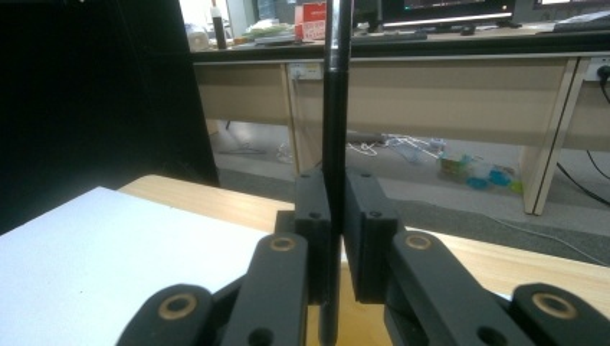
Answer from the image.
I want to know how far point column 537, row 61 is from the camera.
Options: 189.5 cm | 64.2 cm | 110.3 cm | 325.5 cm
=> 110.3 cm
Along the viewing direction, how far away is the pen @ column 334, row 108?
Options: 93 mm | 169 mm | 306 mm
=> 93 mm
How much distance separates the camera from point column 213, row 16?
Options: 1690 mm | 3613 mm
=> 1690 mm
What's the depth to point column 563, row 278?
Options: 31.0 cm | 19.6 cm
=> 31.0 cm
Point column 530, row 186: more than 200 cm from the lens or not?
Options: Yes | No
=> No
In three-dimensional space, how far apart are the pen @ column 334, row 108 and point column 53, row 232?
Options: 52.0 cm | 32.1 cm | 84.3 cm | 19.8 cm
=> 52.0 cm
